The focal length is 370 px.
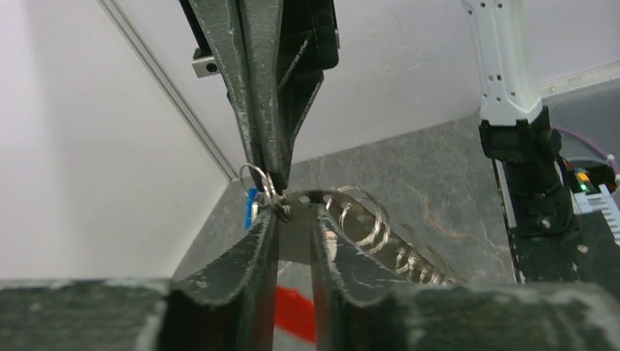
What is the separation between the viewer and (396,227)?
2.139ft

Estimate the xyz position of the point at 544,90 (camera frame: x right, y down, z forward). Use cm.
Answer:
(47.3, -17.2, 75.4)

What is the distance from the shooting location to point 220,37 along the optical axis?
0.14 meters

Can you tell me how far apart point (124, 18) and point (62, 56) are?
202 millimetres

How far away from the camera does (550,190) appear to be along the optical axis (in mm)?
539

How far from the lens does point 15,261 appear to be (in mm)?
623

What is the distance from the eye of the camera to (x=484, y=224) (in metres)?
0.57

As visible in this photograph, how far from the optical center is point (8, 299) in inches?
1.28

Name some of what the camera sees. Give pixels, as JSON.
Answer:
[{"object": "keyring", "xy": [269, 187]}, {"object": "silver coil", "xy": [362, 225]}]

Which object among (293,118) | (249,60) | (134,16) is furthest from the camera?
(134,16)

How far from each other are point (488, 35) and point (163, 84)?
0.82 meters

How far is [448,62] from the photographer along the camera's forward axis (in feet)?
2.58

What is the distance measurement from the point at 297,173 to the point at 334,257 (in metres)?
0.88

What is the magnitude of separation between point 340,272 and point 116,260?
0.83 m

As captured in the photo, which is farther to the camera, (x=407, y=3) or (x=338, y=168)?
(x=338, y=168)

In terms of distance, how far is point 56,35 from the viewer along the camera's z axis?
2.503ft

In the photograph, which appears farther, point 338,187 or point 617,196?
point 338,187

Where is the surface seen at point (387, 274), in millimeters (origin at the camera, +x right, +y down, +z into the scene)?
(17, 22, 84)
